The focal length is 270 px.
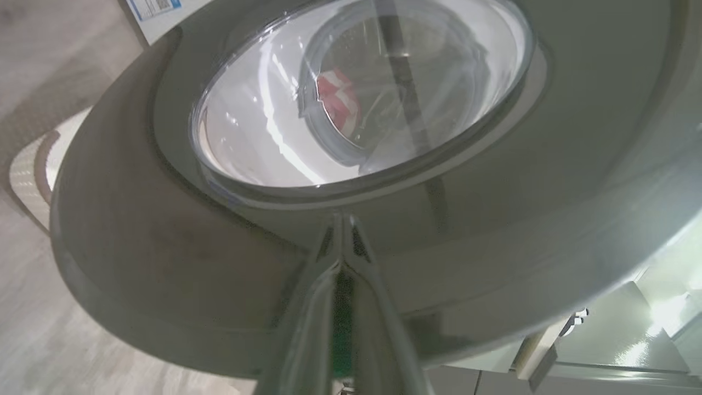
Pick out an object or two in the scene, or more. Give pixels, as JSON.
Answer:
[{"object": "washing machine door", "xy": [137, 236]}]

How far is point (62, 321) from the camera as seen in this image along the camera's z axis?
1.365 feet

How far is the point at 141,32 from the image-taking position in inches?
20.16
